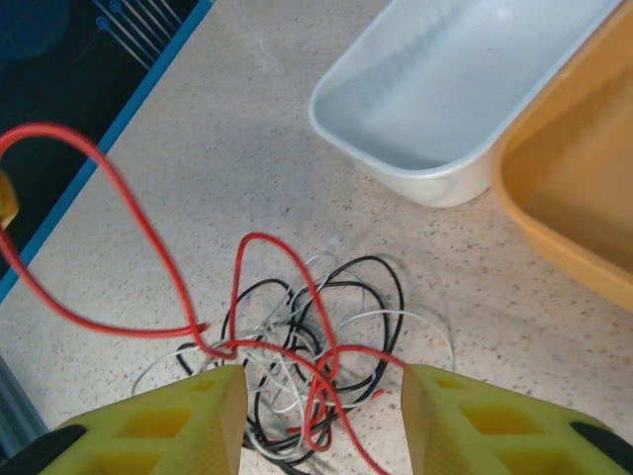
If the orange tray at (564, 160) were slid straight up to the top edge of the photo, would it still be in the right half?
yes
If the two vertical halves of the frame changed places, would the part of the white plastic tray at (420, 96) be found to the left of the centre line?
yes
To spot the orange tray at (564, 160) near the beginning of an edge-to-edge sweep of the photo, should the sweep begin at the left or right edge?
right
